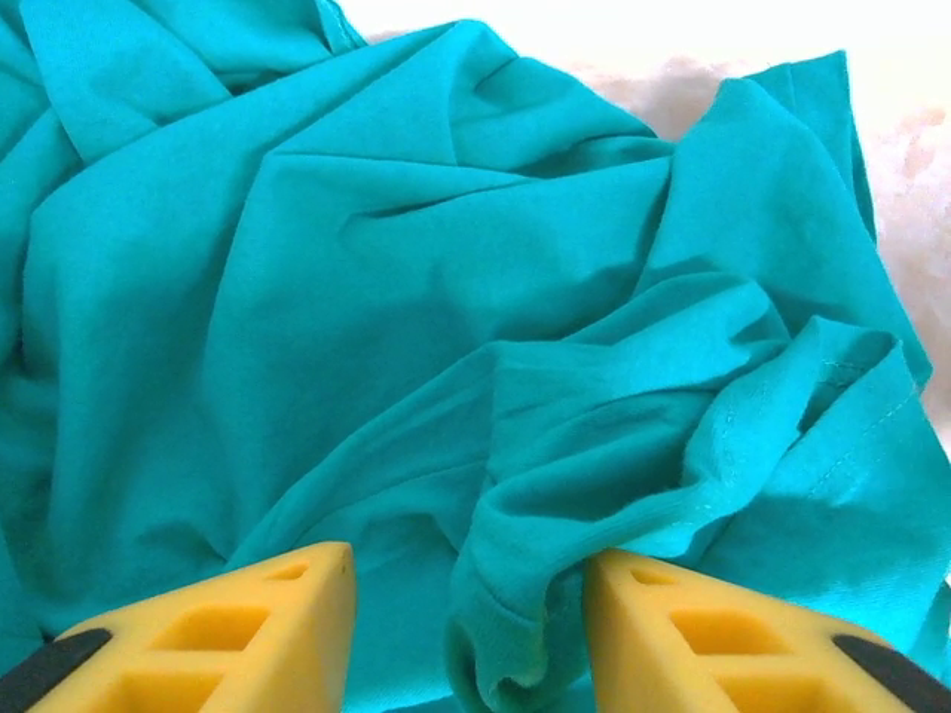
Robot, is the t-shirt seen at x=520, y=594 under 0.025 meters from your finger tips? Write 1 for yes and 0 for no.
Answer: 1
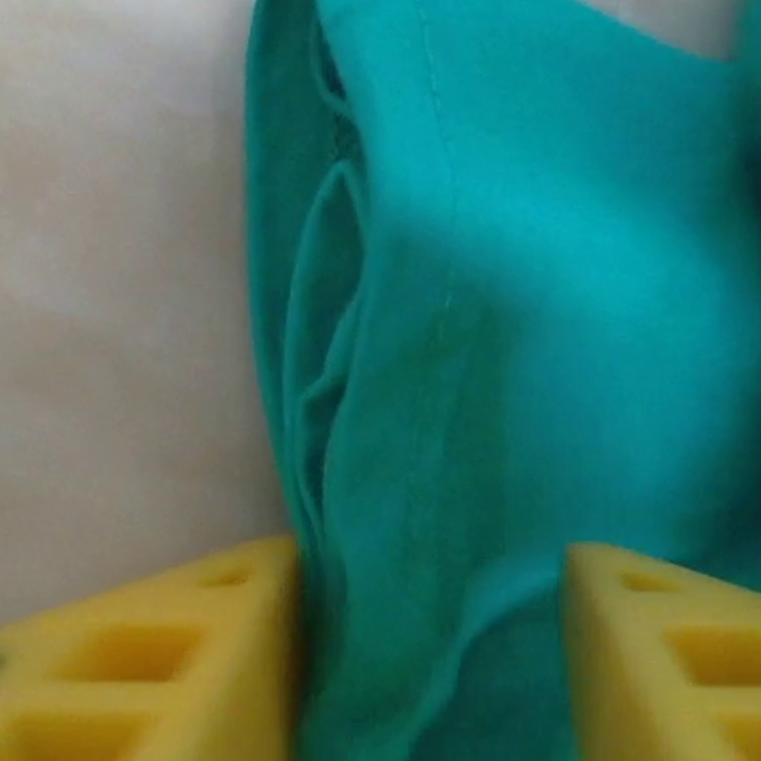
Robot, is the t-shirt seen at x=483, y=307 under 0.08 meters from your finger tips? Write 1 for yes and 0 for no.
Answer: 1
